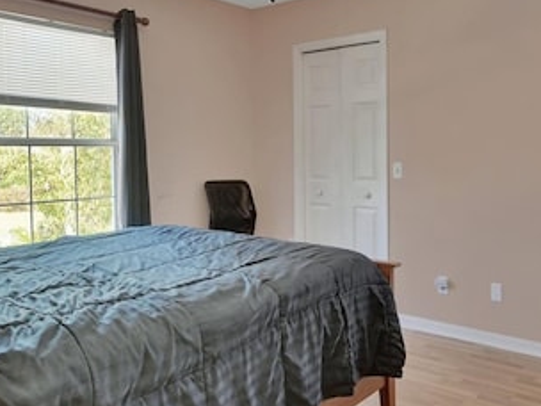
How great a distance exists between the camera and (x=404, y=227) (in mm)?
3978

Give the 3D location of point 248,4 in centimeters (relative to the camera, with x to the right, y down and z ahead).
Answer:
(-16, -160, 471)

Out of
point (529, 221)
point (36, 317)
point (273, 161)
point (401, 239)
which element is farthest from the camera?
point (273, 161)

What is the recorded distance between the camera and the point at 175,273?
7.15ft

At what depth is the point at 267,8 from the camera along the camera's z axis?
186 inches

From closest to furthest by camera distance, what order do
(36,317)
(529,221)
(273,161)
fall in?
(36,317) < (529,221) < (273,161)

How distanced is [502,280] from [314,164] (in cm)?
174

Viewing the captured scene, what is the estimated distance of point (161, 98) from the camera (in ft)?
13.8

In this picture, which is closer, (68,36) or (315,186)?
(68,36)

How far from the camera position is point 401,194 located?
398 cm

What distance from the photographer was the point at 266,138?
483cm

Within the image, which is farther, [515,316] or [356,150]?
[356,150]

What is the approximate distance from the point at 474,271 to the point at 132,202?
2.28 meters

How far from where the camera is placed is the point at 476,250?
3610 mm

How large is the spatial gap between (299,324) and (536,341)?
6.73 ft

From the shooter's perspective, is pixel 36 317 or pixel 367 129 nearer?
pixel 36 317

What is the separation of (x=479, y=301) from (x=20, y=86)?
10.2ft

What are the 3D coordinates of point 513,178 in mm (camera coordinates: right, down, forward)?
(1505, -147, 3422)

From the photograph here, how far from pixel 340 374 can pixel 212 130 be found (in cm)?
279

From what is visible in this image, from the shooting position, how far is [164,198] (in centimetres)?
423

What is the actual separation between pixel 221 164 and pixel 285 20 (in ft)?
4.14

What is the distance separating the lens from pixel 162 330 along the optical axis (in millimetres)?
1644

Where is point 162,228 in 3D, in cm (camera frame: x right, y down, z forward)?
(-59, 15, 326)
